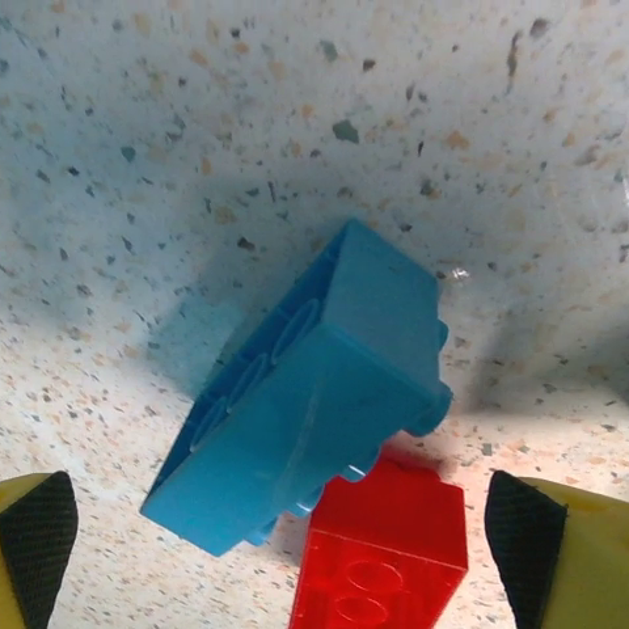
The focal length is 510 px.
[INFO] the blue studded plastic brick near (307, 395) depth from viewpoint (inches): 2.8
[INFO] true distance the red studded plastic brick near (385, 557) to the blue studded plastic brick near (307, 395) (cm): 5.1
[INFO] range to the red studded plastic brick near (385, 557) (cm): 10.1
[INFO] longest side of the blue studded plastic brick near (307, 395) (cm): 7.0
